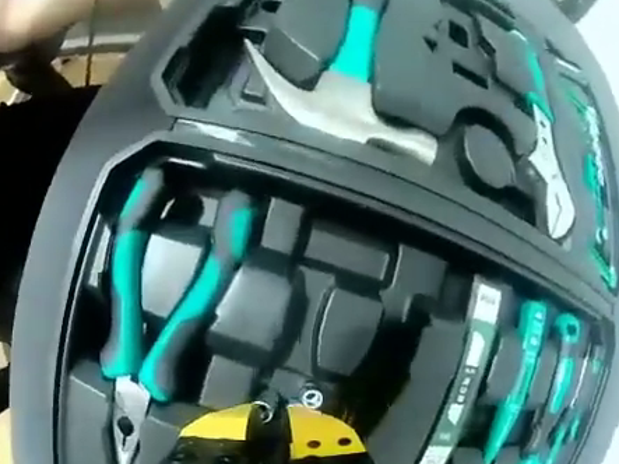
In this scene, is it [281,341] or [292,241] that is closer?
[281,341]

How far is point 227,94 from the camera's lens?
0.152 meters

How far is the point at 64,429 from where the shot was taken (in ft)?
0.265

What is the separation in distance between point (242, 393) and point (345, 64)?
16.6 centimetres

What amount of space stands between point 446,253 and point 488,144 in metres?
0.070

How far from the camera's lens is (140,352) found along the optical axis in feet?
0.334

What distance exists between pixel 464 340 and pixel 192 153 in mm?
148

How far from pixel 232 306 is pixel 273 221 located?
0.043 metres

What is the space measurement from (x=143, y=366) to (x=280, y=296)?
0.215 ft

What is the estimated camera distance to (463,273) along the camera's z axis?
0.136m

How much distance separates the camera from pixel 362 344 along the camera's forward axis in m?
0.119

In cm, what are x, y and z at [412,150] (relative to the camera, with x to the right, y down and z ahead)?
(4.9, -3.9, 13.0)

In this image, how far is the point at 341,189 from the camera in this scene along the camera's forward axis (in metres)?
0.118

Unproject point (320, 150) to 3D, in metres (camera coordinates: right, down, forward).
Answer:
(0.005, -0.033, 0.117)

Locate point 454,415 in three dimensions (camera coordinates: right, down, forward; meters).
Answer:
(0.074, 0.084, 0.110)

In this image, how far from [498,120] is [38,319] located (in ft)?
1.006

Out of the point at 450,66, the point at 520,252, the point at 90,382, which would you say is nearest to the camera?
the point at 90,382

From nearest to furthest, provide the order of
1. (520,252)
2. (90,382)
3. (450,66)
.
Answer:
(90,382) → (520,252) → (450,66)

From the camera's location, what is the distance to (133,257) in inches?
4.25

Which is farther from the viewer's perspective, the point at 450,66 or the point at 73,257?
the point at 450,66

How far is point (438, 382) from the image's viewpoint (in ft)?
0.364

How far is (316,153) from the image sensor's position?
0.385 feet

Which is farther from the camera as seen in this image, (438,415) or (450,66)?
(450,66)
